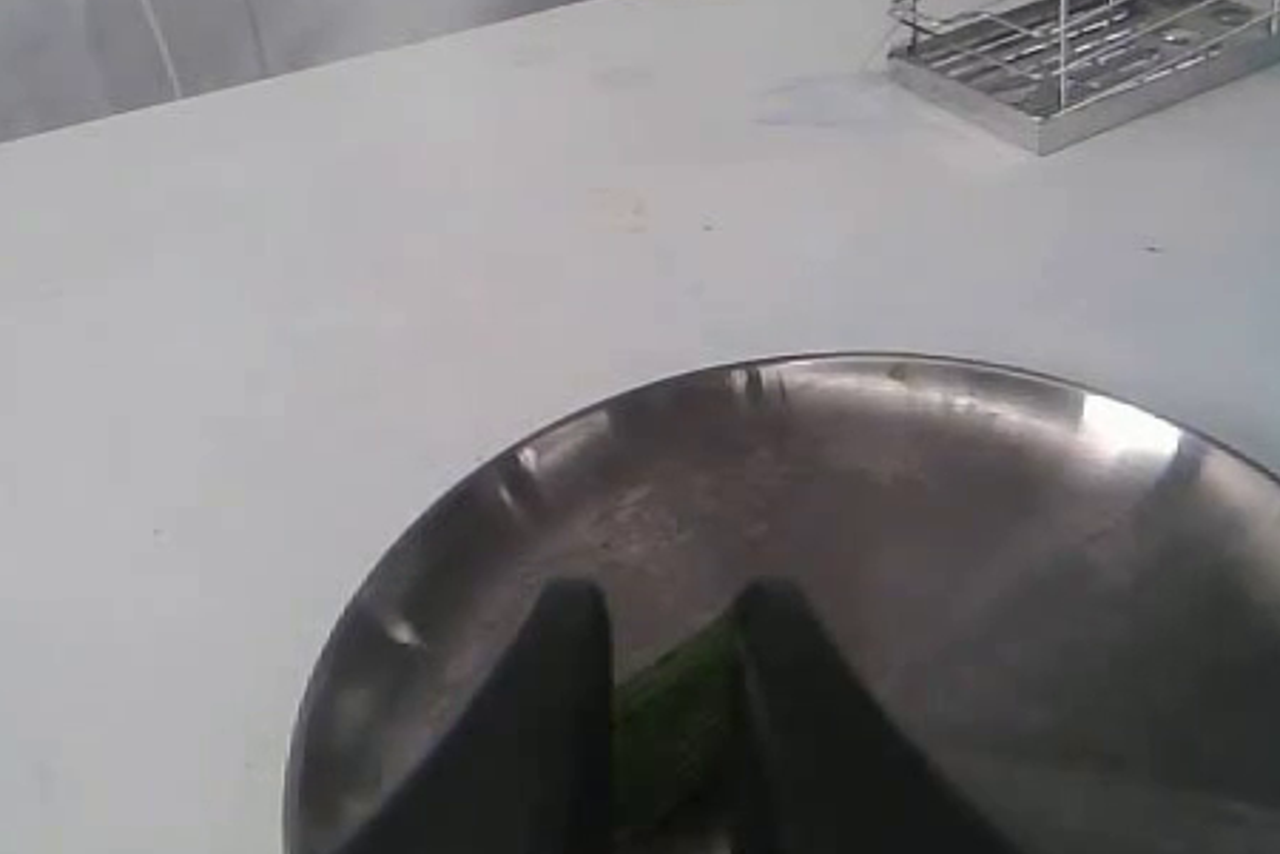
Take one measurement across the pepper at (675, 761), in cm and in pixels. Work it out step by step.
Real size ≈ 3.9 cm
Edges: (675, 647), (675, 824)
Size in pixels = 824 - 647 = 177 px
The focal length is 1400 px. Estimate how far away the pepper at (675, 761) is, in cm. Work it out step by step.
Distance = focal length * real size / size in pixels = 1400 * 3.9 / 177 = 30.8 cm
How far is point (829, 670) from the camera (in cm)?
9.9
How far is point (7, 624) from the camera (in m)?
0.38
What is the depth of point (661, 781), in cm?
30.5
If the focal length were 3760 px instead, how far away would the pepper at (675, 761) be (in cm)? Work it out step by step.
Distance = focal length * real size / size in pixels = 3760 * 3.9 / 177 = 82.8 cm
